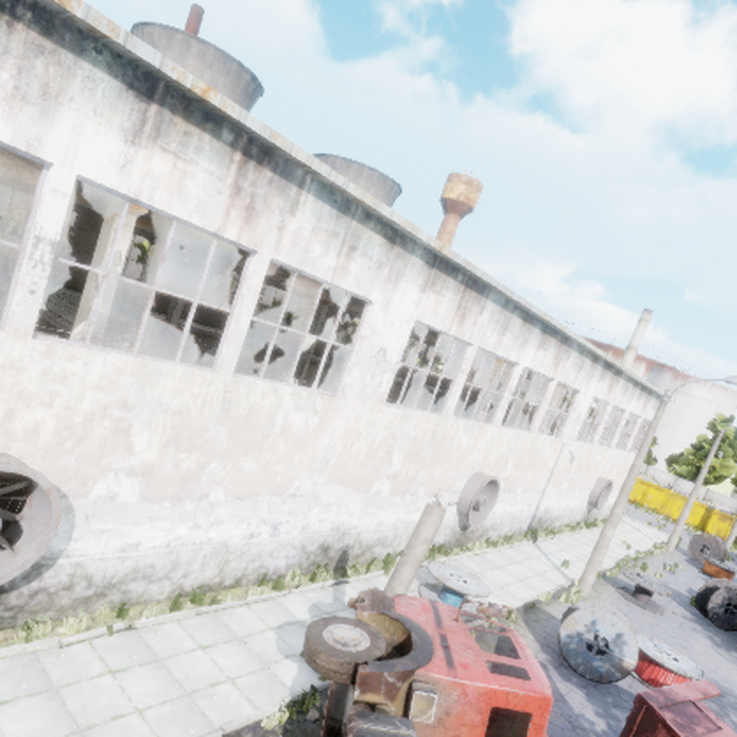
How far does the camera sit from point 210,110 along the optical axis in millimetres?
9753

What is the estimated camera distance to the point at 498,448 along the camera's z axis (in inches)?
925

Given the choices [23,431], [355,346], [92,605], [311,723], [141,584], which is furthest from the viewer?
[355,346]

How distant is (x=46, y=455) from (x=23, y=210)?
24663mm

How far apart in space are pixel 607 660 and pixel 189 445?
43.3ft

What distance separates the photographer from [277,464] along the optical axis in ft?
45.1

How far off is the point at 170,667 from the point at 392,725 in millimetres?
5804

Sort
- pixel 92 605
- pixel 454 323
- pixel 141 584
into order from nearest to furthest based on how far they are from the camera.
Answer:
pixel 92 605 < pixel 141 584 < pixel 454 323

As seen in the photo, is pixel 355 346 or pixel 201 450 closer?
pixel 201 450

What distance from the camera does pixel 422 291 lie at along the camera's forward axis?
16.1 metres

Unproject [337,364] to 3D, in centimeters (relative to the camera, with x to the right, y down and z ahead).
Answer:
(-225, -25, 3919)

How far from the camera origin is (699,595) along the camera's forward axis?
26.4m

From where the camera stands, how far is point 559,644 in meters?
16.5

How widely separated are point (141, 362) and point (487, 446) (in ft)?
51.4

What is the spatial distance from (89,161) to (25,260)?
1.79 meters

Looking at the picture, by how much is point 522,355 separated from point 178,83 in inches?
655

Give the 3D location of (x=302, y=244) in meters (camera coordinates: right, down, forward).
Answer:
(-1.46, -2.66, 12.24)

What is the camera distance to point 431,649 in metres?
8.37

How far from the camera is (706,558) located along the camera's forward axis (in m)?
36.7

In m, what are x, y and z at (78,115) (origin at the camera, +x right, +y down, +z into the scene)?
(-4.29, -3.71, 8.25)

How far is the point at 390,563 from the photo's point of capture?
19.0m

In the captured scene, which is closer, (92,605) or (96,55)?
(96,55)

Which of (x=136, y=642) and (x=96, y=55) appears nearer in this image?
(x=96, y=55)
